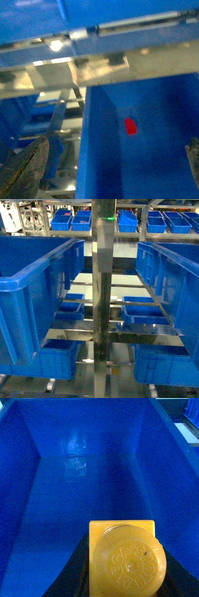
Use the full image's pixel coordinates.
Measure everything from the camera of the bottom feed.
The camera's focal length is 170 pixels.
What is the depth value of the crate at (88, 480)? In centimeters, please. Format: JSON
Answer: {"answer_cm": 45.2}
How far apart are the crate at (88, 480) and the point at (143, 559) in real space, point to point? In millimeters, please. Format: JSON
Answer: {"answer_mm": 399}
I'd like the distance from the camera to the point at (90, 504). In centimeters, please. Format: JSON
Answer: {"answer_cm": 40.0}
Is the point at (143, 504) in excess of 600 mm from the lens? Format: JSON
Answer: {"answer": false}
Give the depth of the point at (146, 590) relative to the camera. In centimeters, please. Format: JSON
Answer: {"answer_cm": 5.9}
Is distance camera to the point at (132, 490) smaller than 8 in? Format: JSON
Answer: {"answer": false}
